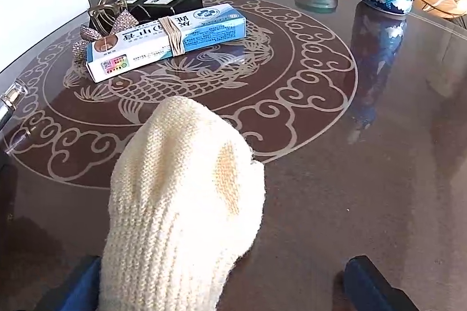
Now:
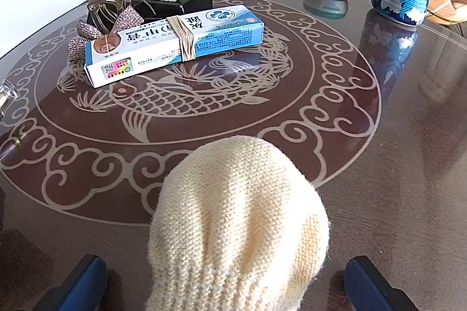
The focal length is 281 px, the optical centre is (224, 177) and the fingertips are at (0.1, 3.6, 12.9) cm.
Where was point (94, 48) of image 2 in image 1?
[95, 48]
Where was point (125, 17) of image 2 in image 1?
[122, 20]
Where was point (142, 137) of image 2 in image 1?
[135, 120]
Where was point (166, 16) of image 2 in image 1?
[158, 17]
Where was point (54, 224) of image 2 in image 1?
[57, 196]
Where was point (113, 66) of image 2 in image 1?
[111, 62]
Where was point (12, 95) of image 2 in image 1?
[22, 91]
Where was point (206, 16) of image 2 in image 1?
[194, 15]
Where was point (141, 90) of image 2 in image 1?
[136, 82]
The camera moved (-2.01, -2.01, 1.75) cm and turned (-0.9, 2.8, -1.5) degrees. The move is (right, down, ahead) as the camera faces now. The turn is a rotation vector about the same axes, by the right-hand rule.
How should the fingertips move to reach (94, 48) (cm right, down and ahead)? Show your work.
In image 1: (95, 48)
Lens distortion: too large to triangulate
Estimated depth ~ 18.5 cm
Right of the camera ~ -10.1 cm
Down from the camera ~ -10.1 cm
From the fingertips = (right, down, depth) - fingertips = (-10.1, -10.1, 18.5) - (0.1, 3.6, 12.9) = (-10.2, -13.7, 5.6) cm
Between the fingers? no
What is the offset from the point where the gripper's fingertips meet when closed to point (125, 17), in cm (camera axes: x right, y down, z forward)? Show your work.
In image 1: (122, 20)
Lens distortion: too large to triangulate
Estimated depth ~ 20.0 cm
Right of the camera ~ -8.4 cm
Down from the camera ~ -13.6 cm
From the fingertips = (right, down, depth) - fingertips = (-8.4, -13.6, 20.0) - (0.1, 3.6, 12.9) = (-8.5, -17.2, 7.1) cm
Between the fingers? no
